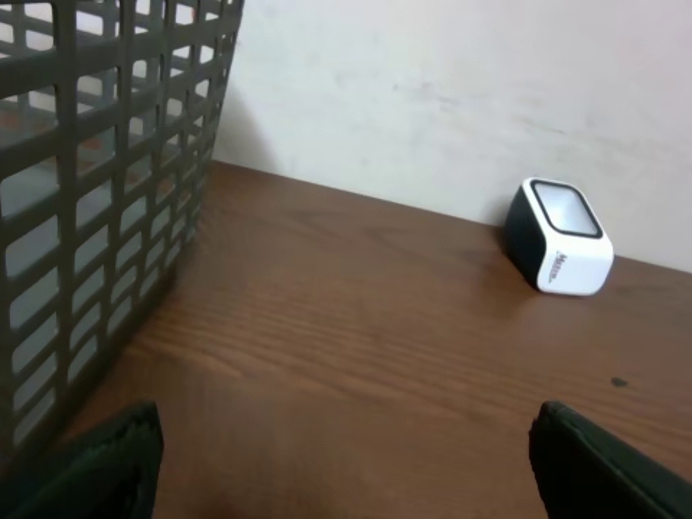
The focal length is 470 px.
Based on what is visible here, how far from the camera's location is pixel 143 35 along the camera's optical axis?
0.195 m

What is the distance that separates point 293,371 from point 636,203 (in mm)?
523

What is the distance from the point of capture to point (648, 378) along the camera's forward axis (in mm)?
425

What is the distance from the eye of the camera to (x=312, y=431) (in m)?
0.296

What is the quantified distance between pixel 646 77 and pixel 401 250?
34.4 cm

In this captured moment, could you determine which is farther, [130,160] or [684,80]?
[684,80]

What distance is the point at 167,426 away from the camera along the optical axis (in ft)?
0.907

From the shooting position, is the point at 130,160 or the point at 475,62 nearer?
the point at 130,160

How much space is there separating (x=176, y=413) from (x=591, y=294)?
466mm

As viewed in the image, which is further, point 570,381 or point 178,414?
point 570,381

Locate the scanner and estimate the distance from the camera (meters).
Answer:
(558,237), 0.490 meters

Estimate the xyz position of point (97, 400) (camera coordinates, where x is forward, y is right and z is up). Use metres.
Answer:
(0.279, -0.150, -0.085)

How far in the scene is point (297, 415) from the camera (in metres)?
0.305

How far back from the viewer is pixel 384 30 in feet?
1.720

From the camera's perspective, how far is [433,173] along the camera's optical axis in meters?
0.607

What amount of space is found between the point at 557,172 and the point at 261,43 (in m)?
0.395

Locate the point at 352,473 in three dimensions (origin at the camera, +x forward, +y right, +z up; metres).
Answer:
(0.279, 0.004, -0.128)

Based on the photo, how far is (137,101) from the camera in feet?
0.674
